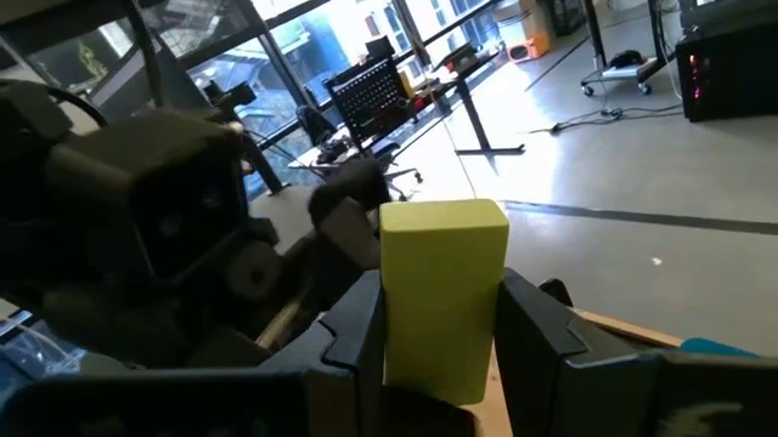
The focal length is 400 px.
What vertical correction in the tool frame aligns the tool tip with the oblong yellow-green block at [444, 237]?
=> 22 millimetres up
